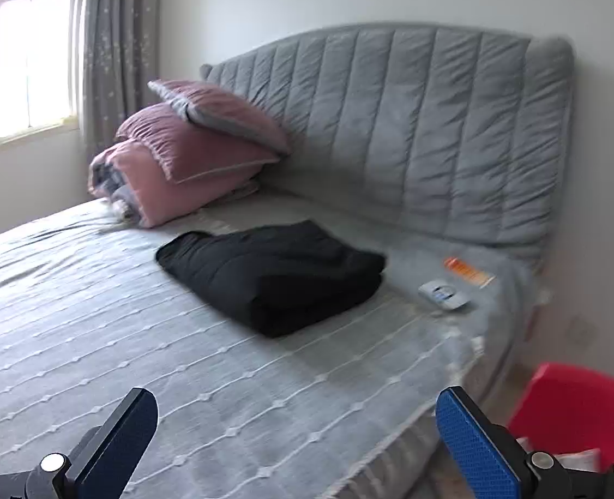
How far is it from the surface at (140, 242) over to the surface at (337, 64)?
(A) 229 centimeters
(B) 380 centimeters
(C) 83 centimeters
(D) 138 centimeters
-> (C) 83 centimeters
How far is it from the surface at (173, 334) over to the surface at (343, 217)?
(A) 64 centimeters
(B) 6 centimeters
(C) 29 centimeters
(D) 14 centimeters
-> (A) 64 centimeters
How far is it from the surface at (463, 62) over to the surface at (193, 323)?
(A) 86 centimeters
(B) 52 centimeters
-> (A) 86 centimeters
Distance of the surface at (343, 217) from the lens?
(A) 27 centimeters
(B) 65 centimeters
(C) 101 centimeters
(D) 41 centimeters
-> (C) 101 centimeters
